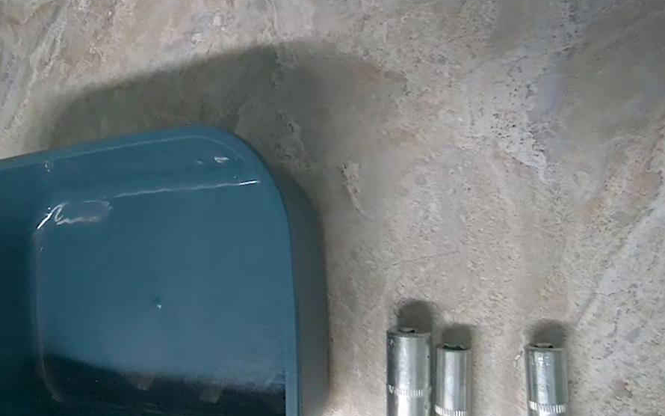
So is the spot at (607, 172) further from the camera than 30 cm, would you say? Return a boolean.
false
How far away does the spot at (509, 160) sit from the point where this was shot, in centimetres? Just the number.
23
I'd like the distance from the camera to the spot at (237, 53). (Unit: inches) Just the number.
11
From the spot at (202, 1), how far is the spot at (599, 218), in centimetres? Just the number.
22
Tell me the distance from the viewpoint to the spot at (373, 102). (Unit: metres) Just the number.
0.25
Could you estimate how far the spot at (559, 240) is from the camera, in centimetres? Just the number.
22
